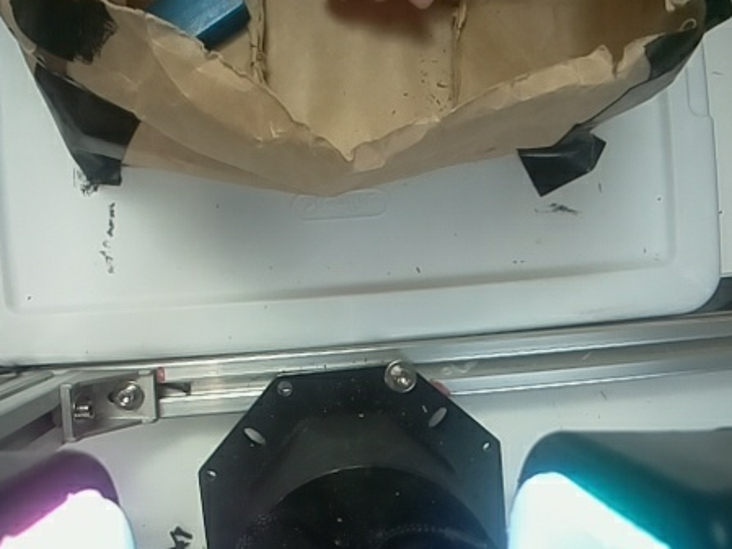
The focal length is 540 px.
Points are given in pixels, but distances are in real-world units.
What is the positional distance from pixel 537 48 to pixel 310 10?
5.03 inches

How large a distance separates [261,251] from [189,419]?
0.334 feet

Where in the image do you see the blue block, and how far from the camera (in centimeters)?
(201,0), 27.0 centimeters

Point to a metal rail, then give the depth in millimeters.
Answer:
(233, 385), 290 millimeters

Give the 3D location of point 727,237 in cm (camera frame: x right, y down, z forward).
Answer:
(20.3, -2.1, 31.1)

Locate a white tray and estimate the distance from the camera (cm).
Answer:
(295, 272), 29.1 cm

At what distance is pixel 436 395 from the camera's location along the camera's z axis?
0.932ft

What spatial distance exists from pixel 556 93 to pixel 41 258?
268 millimetres

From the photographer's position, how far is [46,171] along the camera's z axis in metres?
0.284

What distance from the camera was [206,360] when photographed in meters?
0.289

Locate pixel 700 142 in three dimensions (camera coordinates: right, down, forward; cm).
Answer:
(18.8, -7.4, 31.2)

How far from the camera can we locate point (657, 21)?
0.191 metres

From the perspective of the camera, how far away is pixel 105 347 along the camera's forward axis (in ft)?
0.919

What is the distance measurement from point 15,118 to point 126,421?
0.185 m

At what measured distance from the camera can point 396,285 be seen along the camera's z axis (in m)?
0.295

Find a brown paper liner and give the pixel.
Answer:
(375,126)

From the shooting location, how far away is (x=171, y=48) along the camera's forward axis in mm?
155

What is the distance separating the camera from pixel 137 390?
0.279m
